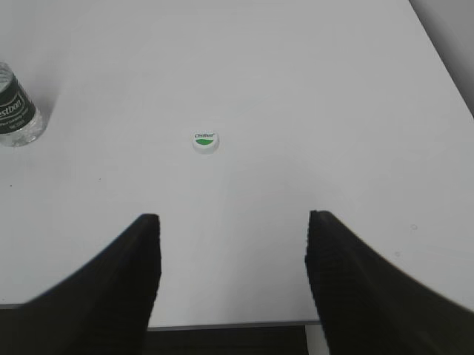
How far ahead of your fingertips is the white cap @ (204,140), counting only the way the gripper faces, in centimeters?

roughly 31.5 cm

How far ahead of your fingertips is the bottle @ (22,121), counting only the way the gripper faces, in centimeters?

roughly 32.5 cm

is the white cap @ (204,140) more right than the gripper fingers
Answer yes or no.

no

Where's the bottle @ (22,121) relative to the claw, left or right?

left

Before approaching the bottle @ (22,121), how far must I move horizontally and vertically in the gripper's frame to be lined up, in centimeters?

24.7 cm left; 6.1 cm down

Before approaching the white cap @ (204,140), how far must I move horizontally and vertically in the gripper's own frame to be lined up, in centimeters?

3.1 cm left; 8.3 cm down

